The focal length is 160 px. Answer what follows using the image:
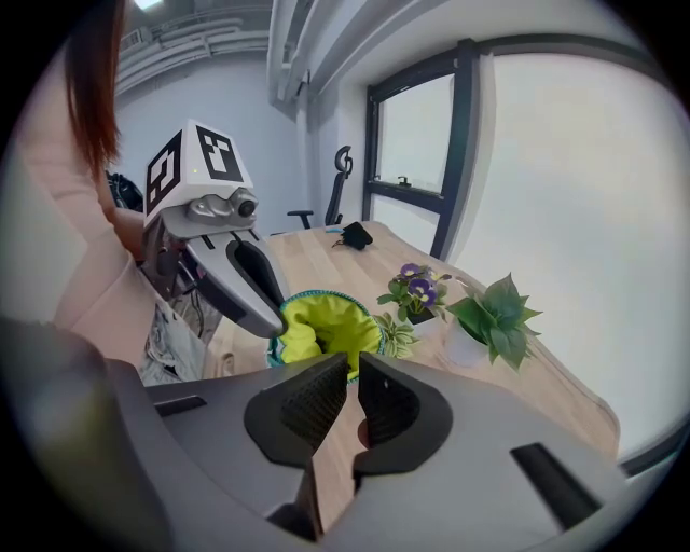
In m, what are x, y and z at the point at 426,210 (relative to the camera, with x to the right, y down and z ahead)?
(0.462, -0.403, 0.928)

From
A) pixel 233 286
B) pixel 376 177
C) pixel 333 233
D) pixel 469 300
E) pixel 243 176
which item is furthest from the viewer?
pixel 376 177

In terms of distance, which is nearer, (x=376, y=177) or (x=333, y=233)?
(x=333, y=233)

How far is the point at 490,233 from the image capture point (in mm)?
654

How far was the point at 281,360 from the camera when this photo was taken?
4.95 inches

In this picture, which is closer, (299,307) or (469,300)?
(299,307)

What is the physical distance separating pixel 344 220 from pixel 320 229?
77.9cm

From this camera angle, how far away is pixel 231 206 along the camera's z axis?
0.121m

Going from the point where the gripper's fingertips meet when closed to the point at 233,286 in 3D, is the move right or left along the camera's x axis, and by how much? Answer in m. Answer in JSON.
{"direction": "left", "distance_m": 0.081}

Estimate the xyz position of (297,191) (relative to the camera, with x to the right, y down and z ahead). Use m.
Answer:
(-0.692, -1.045, 1.837)

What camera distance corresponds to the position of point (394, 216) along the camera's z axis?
4.135ft

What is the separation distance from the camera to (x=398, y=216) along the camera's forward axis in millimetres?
1215

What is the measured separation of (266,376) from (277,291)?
9.4cm

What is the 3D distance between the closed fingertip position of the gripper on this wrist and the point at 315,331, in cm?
6.1

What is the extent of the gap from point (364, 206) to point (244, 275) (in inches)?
63.53

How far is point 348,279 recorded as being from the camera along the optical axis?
491 millimetres

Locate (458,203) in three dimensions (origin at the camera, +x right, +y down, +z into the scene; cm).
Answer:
(53.8, -36.4, 69.9)

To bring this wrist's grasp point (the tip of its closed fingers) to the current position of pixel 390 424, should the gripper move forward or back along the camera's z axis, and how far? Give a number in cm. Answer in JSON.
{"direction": "back", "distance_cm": 4.2}

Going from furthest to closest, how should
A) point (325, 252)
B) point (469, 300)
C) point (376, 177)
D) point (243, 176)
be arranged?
point (376, 177)
point (325, 252)
point (469, 300)
point (243, 176)

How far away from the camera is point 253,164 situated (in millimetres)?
1464

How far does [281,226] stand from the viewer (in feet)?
6.468

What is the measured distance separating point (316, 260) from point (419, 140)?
3.339 feet

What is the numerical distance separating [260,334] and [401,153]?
137.4 cm

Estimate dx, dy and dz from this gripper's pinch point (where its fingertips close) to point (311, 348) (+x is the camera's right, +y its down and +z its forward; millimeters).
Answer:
(-31, 15, 33)

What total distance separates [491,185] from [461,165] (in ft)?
0.566

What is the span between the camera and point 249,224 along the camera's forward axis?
153 millimetres

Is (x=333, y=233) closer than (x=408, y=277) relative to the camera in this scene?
No
